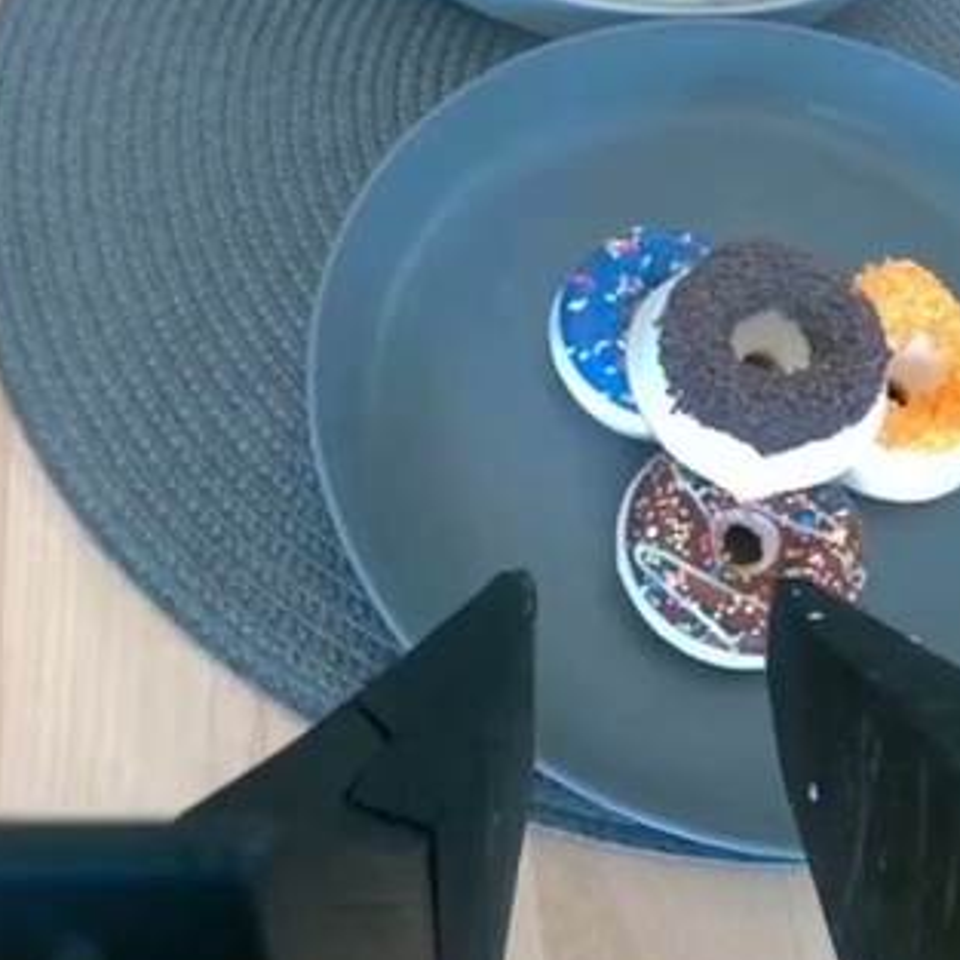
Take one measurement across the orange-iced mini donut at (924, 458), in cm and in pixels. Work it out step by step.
Physical size ≈ 4.8 cm
Edge pixels: (922, 500), (936, 276)
Apparent size = √((936 - 922)² + (500 - 276)²) = 224 px
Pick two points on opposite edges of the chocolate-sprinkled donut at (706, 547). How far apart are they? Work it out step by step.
Physical size ≈ 4.8 cm
Edge pixels: (616, 547), (861, 591)
Apparent size = √((861 - 616)² + (591 - 547)²) = 249 px
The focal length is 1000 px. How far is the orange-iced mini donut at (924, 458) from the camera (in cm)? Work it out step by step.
Depth = focal length · physical size / apparent size = 1000 · 4.8 / 224 = 21.4 cm
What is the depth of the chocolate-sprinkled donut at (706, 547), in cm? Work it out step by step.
Depth = focal length · physical size / apparent size = 1000 · 4.8 / 249 = 19.3 cm
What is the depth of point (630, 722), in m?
0.192
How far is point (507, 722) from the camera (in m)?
0.080
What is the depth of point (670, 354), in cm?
18.1
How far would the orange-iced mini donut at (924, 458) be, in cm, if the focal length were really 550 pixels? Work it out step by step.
Depth = focal length · physical size / apparent size = 550 · 4.8 / 224 = 11.8 cm
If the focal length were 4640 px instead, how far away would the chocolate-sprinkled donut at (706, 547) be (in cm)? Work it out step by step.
Depth = focal length · physical size / apparent size = 4640 · 4.8 / 249 = 89.4 cm
